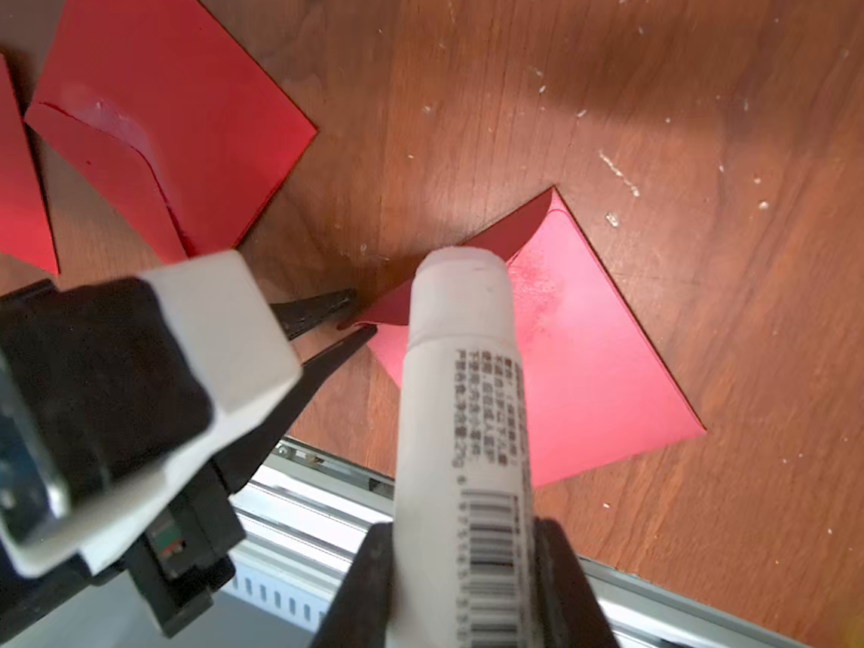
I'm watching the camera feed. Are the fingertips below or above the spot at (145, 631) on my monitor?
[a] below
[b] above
b
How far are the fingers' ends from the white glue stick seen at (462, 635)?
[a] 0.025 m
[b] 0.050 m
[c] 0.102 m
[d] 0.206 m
a
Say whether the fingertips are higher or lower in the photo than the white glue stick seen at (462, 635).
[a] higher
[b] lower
a
